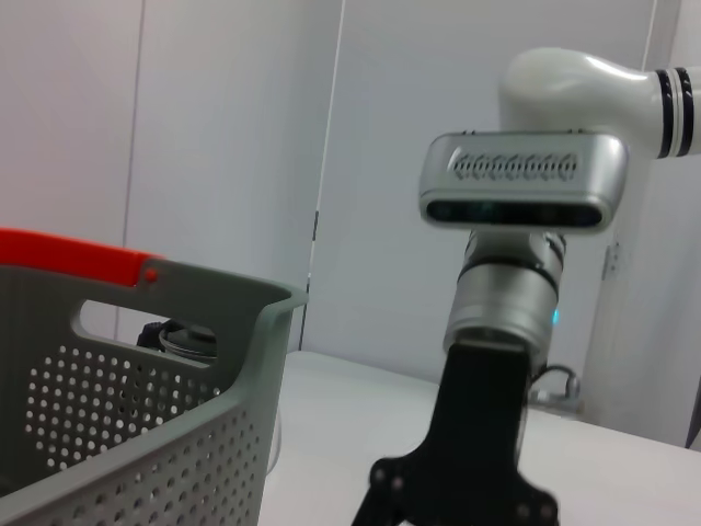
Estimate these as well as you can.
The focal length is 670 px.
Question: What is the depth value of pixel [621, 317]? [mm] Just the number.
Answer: 872

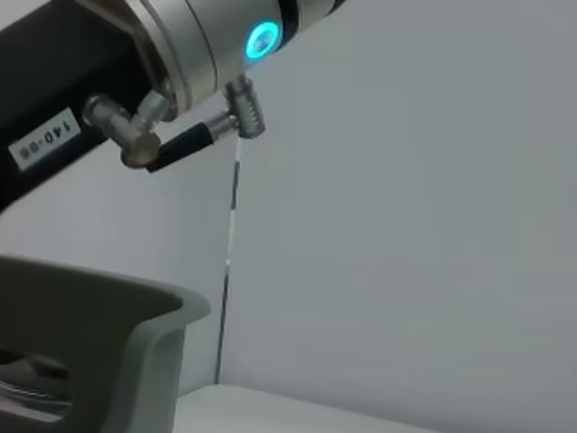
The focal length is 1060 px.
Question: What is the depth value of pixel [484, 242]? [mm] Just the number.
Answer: 896

